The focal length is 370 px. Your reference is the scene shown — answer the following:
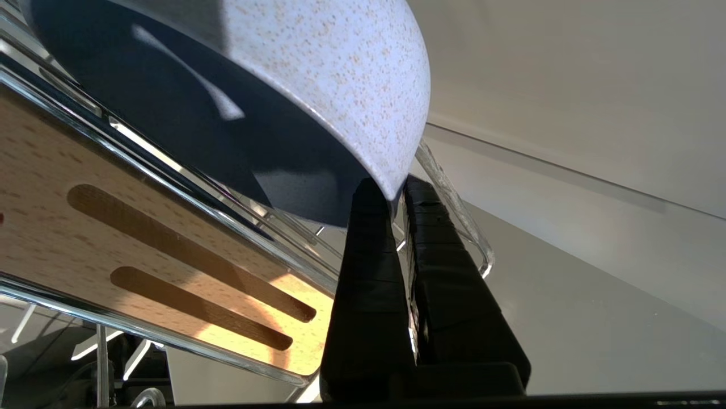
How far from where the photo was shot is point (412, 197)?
0.387ft

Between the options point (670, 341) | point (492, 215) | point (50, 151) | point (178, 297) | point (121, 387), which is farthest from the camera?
point (121, 387)

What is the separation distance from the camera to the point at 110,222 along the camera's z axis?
111mm

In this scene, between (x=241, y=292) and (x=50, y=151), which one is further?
(x=241, y=292)

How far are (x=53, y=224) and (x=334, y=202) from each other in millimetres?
99

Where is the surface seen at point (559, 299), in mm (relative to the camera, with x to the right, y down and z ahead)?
(124, 58, 231)

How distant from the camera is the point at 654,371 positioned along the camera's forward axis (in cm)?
18.4

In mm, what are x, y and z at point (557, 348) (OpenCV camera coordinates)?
(114, 83, 213)

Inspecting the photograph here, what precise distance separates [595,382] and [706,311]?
0.222 ft

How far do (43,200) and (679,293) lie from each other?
0.285m

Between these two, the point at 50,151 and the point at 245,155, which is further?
the point at 245,155

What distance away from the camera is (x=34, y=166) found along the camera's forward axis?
0.096 m

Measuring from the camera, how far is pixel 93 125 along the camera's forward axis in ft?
0.336

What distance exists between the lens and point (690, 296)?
19.8cm

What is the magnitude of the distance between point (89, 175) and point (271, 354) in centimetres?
10.6

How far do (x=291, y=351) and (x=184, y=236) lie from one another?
80mm

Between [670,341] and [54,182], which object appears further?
[670,341]

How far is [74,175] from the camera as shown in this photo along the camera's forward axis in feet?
0.333

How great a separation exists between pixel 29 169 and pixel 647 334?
0.271 m

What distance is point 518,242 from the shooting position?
0.269 meters

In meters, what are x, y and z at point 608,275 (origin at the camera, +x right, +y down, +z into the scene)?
(0.153, 0.043, 0.227)

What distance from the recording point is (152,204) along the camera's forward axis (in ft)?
0.385

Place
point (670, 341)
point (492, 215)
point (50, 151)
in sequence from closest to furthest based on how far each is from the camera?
point (50, 151) → point (670, 341) → point (492, 215)
